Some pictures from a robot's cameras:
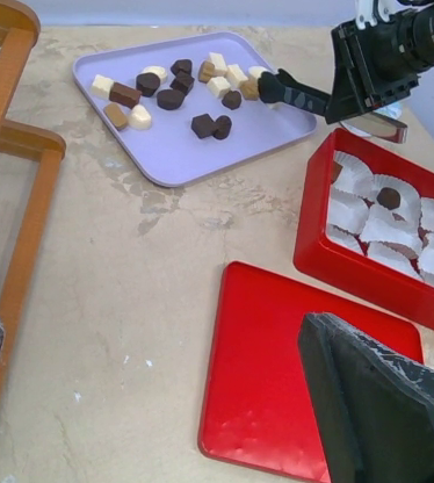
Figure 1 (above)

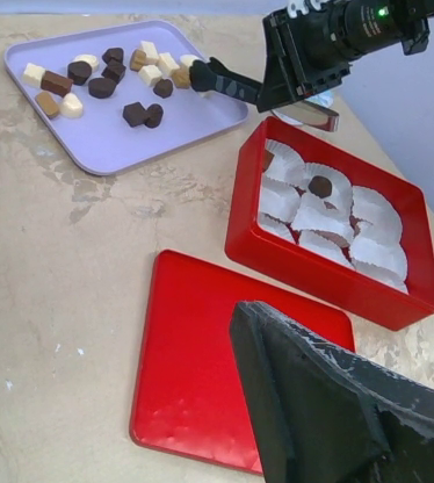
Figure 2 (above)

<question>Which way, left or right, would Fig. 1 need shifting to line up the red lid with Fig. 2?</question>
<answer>Left</answer>
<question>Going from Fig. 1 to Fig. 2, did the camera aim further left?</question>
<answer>No</answer>
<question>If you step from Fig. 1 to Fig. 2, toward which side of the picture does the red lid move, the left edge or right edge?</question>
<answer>Left edge</answer>
